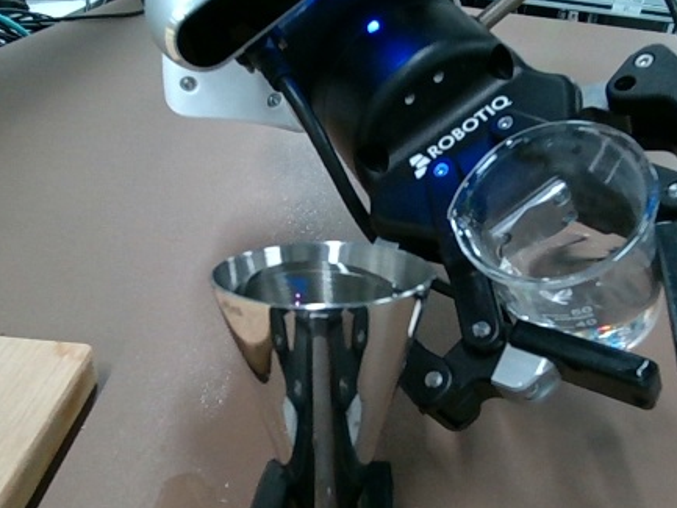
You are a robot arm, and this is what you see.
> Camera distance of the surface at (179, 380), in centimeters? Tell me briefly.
Measured from the camera, the surface at (179, 380) is 26.1 cm away.
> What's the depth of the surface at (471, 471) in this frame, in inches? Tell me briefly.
The range from the camera to the surface at (471, 471) is 9.0 in.
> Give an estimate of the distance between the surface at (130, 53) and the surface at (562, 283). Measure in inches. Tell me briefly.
The real-world distance between the surface at (130, 53) and the surface at (562, 283) is approximately 25.5 in.
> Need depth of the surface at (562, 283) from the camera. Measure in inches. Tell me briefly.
Relative to the camera, the surface at (562, 283) sits at a depth of 6.3 in.
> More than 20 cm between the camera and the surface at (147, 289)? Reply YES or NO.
YES.
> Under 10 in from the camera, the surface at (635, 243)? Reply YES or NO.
YES.
